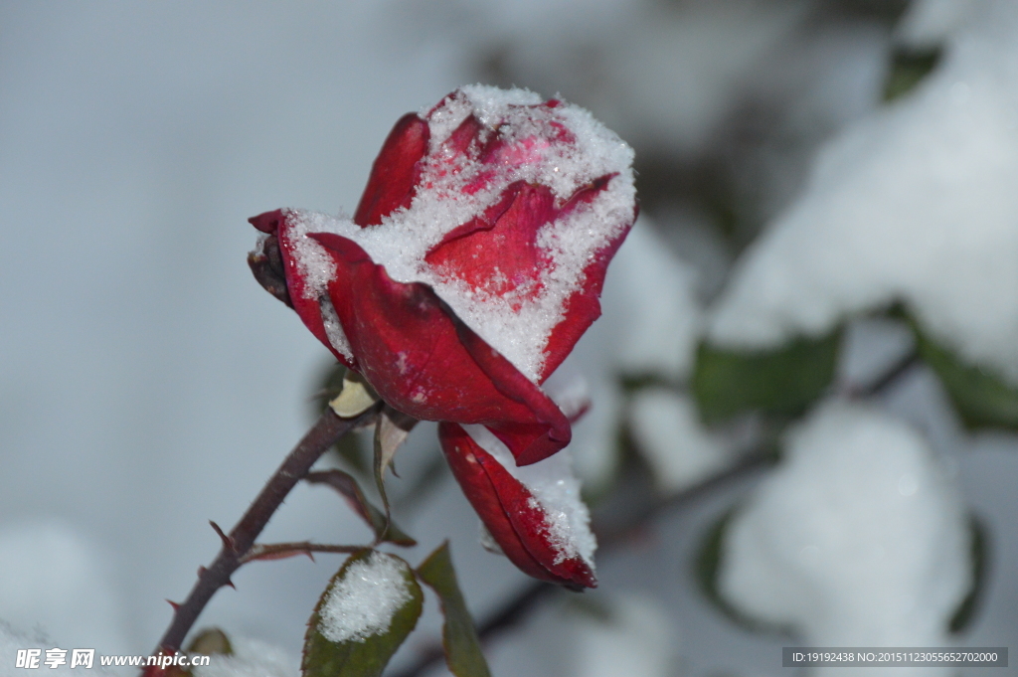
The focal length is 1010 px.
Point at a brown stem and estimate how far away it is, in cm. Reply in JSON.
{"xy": [255, 520], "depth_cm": 14.7}
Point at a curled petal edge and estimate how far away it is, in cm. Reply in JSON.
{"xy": [436, 357], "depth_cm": 12.8}
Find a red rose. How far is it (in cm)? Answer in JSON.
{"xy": [470, 286], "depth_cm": 13.7}
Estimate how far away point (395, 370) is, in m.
0.130
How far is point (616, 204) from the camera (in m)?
0.143
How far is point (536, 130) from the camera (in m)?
0.141
